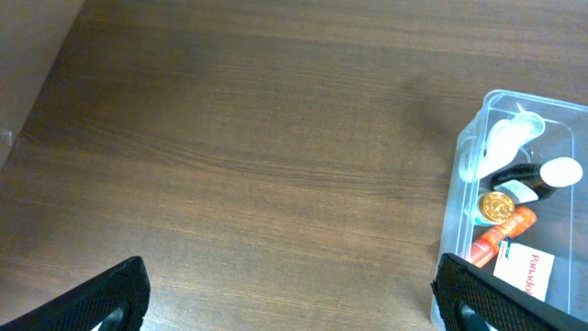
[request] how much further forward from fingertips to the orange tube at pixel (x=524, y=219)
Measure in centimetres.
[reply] 25.1 cm
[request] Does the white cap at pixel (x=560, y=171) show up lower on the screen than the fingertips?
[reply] no
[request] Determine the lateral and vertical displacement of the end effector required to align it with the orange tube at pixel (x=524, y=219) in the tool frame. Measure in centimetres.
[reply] 30.4 cm to the right, 16.4 cm down
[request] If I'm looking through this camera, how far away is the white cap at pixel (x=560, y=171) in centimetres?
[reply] 33.8 cm
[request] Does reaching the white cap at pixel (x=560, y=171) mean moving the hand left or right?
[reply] right
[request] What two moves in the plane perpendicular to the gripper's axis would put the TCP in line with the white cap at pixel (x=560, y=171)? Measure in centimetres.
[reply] 30.4 cm to the right, 8.2 cm down
